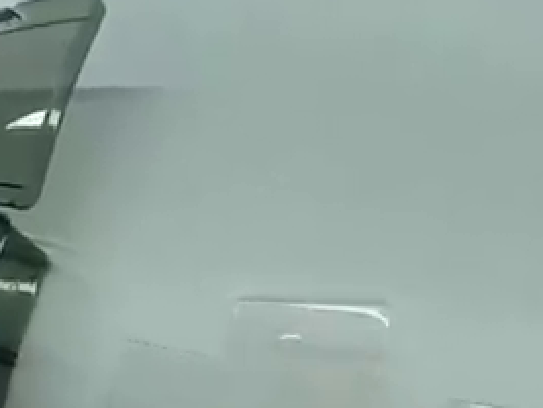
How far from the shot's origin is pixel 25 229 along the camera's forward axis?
21.2 centimetres

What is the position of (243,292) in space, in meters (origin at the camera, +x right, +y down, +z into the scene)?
(-0.012, 0.038, 0.180)

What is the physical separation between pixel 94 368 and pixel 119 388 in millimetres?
16

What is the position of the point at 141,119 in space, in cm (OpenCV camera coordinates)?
(-7.6, -5.0, 24.1)

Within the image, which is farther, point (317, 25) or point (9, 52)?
point (317, 25)

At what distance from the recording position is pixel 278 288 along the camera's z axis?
0.180 metres

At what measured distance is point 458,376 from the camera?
5.94 inches

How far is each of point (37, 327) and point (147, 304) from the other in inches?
2.43

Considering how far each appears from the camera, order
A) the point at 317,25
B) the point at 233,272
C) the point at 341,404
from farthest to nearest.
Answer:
the point at 317,25
the point at 233,272
the point at 341,404

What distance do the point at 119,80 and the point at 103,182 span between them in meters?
0.081

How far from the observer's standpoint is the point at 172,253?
0.194m

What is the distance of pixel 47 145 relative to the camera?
179 millimetres

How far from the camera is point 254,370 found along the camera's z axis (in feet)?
0.535

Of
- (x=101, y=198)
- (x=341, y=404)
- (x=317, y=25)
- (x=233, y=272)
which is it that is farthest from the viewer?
(x=317, y=25)

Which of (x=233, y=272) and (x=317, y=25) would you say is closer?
(x=233, y=272)

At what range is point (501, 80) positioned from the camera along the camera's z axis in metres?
0.229

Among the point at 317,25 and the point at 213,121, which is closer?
the point at 213,121

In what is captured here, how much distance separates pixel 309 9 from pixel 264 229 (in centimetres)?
17.2

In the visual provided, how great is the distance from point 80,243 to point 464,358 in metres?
0.187

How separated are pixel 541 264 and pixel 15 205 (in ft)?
0.801

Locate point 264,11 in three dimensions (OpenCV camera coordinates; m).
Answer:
(-0.006, -0.136, 0.282)

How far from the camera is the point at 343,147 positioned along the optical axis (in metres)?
0.213

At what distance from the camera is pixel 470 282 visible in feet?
0.559
